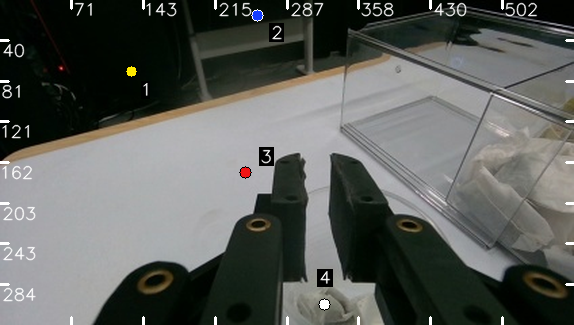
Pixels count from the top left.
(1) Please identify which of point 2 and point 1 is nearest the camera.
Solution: Point 1.
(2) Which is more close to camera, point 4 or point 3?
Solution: Point 4.
